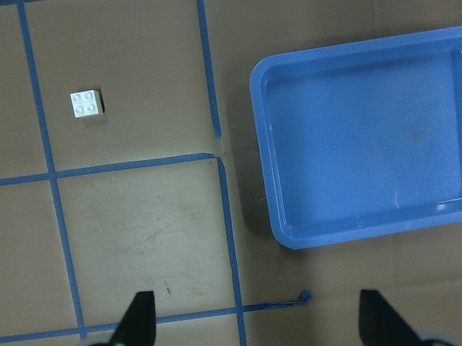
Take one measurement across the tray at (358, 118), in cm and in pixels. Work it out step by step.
Actual size ~ 26.2 cm
Edge pixels: (353, 43), (383, 234)
Size in the image = sqrt((383 - 353)**2 + (234 - 43)**2) = 193 px
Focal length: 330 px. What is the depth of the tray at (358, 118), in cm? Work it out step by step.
Depth = focal length * actual size / size in the image = 330 * 26.2 / 193 = 44.8 cm
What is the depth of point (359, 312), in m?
0.14
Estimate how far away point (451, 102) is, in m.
0.48
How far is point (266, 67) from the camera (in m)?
0.44
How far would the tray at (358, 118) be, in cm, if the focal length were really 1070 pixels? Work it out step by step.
Depth = focal length * actual size / size in the image = 1070 * 26.2 / 193 = 145.3 cm
